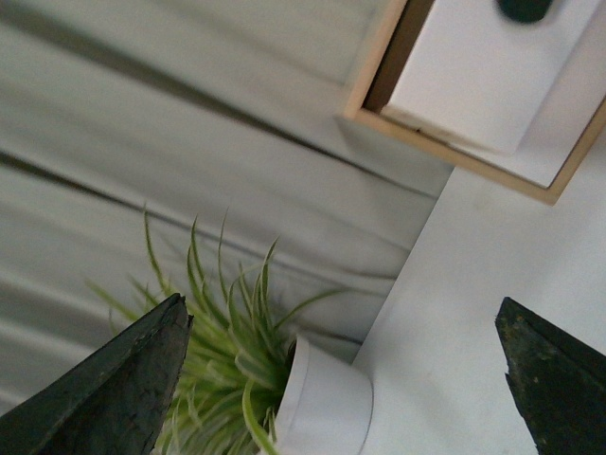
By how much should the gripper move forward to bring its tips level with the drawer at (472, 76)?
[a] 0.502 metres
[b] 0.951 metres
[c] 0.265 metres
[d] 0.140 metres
[d]
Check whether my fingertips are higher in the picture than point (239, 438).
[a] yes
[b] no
[a]
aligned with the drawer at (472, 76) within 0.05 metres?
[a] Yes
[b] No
[b]
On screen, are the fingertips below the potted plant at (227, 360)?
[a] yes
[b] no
[b]
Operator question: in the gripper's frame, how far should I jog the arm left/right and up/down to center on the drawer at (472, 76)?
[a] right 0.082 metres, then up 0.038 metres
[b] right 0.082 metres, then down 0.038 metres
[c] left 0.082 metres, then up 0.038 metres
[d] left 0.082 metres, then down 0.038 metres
[a]
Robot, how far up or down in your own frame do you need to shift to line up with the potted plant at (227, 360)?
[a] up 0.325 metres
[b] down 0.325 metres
[b]
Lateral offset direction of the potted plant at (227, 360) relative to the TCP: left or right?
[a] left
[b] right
[a]
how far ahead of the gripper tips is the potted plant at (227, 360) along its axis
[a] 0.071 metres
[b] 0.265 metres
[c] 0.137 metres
[b]
